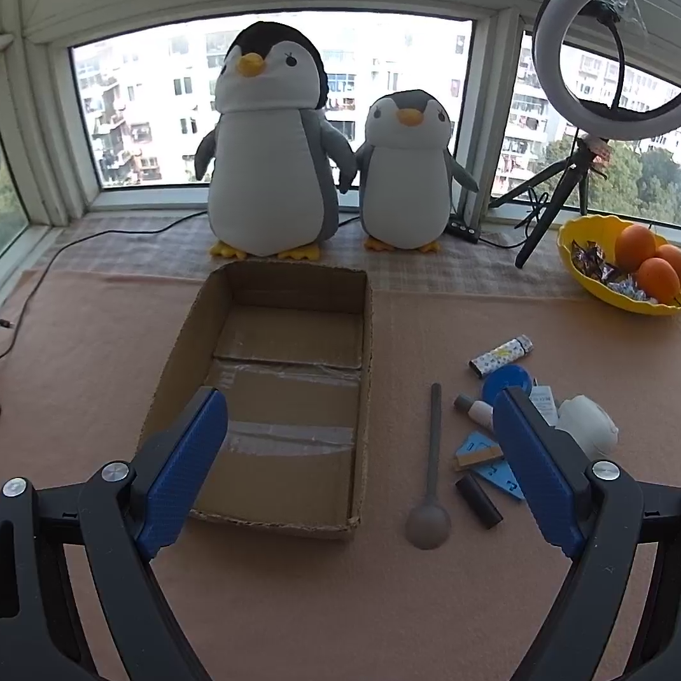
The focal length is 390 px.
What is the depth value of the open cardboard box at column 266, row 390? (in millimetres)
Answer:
around 357 millimetres
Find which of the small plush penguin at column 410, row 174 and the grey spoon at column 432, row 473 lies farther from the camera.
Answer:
the small plush penguin
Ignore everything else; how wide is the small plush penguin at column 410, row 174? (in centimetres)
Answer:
around 13.1 centimetres
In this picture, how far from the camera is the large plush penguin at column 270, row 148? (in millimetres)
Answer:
around 429 millimetres
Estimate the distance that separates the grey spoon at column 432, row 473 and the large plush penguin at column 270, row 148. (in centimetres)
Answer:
around 38.1 centimetres
